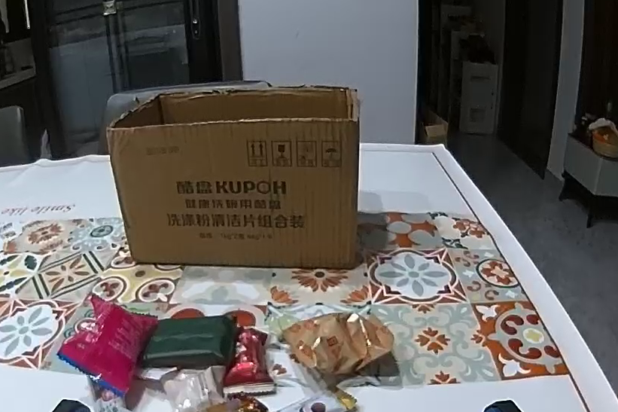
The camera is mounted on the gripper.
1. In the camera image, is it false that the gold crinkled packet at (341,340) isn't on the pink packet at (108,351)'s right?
yes
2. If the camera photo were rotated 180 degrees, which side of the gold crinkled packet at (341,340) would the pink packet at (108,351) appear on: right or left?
right
